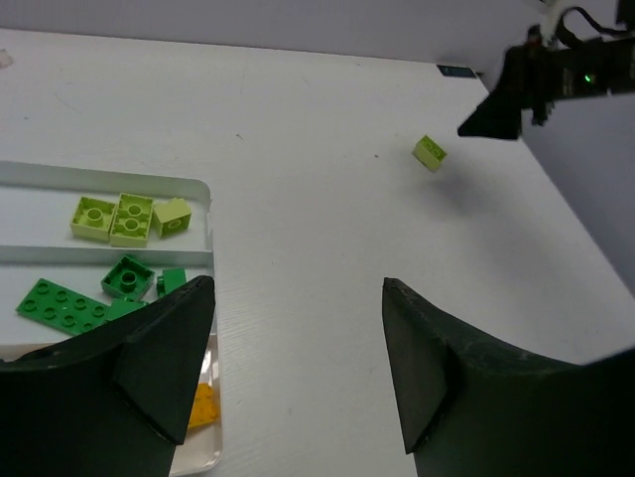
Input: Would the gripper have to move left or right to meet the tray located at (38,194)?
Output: left
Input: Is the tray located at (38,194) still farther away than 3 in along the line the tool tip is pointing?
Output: yes
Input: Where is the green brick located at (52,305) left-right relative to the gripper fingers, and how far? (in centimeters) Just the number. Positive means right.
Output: -20.9
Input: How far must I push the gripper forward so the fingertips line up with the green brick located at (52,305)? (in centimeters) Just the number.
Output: 7.8
